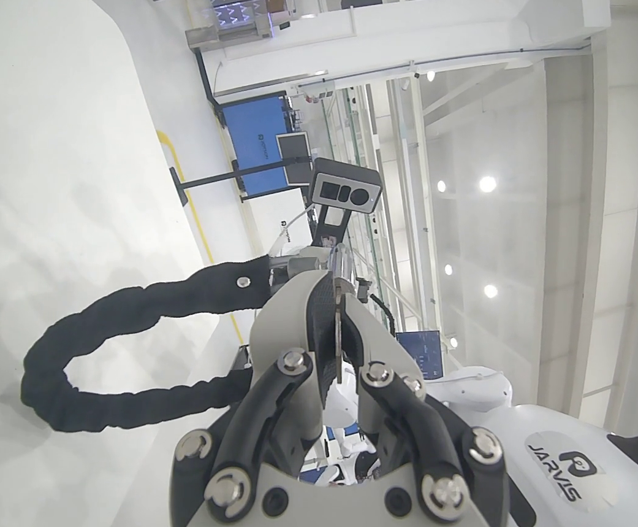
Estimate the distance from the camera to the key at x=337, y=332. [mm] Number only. 118
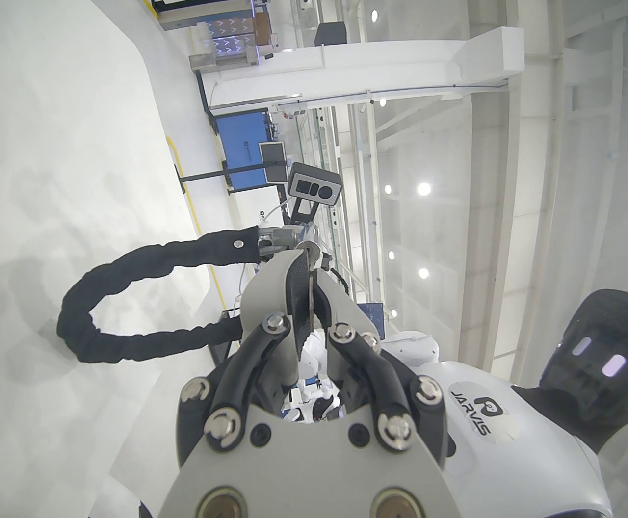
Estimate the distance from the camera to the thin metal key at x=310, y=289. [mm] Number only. 124
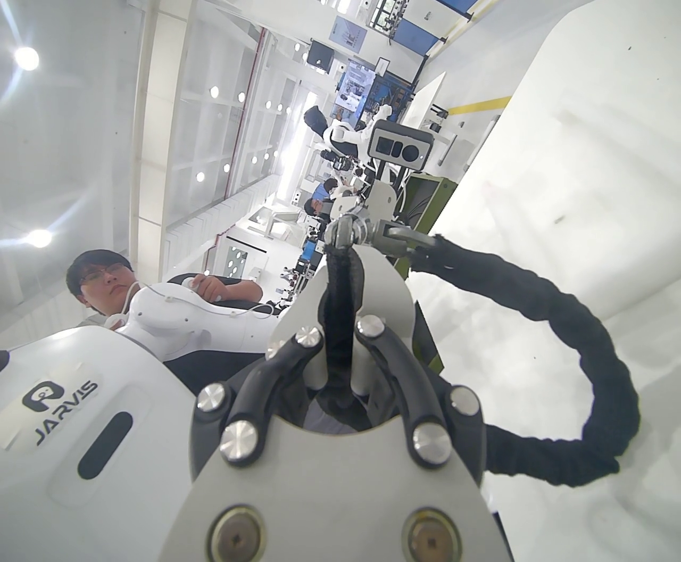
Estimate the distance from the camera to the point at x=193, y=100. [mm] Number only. 4189
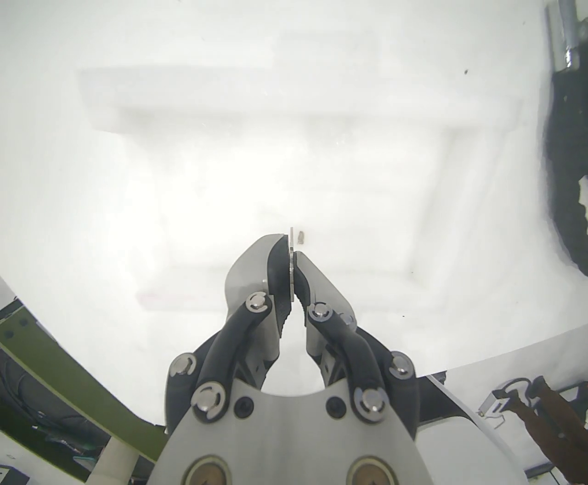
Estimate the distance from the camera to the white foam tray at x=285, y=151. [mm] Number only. 160
